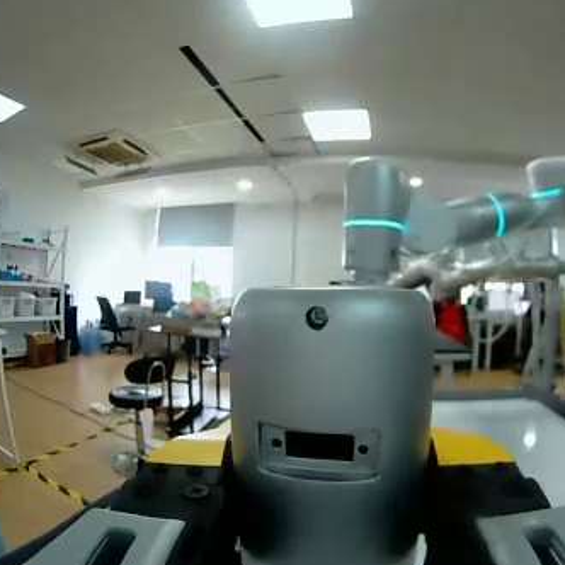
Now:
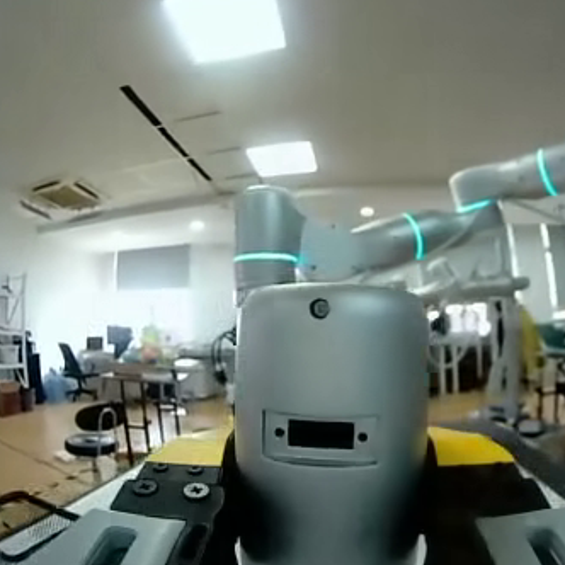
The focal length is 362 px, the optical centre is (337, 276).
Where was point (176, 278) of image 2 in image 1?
[218, 236]
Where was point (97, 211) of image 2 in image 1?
[144, 168]
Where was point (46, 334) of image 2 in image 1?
[85, 287]
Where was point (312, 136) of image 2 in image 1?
[370, 105]
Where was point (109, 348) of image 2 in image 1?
[147, 302]
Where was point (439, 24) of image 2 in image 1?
[504, 7]
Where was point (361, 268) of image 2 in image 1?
[451, 240]
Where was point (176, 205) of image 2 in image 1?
[225, 164]
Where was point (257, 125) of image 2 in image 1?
[317, 90]
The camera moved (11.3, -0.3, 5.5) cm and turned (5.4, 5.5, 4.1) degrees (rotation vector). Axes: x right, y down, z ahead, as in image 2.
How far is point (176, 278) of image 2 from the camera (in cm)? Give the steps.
Match in image 1: (218, 236)
Lens distortion: too large to triangulate
Depth by eye ≈ 489.7 cm
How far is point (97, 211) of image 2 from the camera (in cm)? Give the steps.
Match in image 1: (144, 168)
Lens distortion: too large to triangulate
Depth by eye ≈ 391.6 cm
